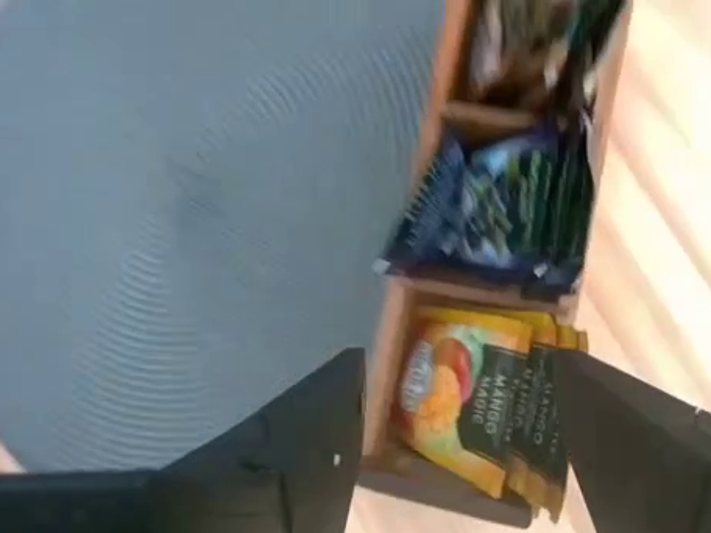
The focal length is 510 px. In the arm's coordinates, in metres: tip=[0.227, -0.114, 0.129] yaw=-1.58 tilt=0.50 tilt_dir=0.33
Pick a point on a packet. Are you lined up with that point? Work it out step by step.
Packet: pixel (468, 352)
Spot straight below the gripper: (485, 355)
Gap right in the image ≈ -0.007 m
Gap up in the image ≈ 0.001 m
Image right, in the arm's axes = (cos(yaw), sin(yaw)) = (cos(-1.58), sin(-1.58)) = (-0.009, -1.000)
Image up, in the arm's axes = (-sin(yaw), cos(yaw)) = (1.000, -0.009)
Move = gap right × image right + gap up × image up = -0.007 × (-0.009, -1.000) + 0.001 × (1.000, -0.009) = (0.001, 0.007) m
Target = tip + move = (0.227, -0.114) + (0.001, 0.007) = (0.228, -0.107) m
Length of the move = √(0.001² + 0.007²) = 0.007 m
Lined up (within 0.02 m)? 0.007 < 0.02, so yes
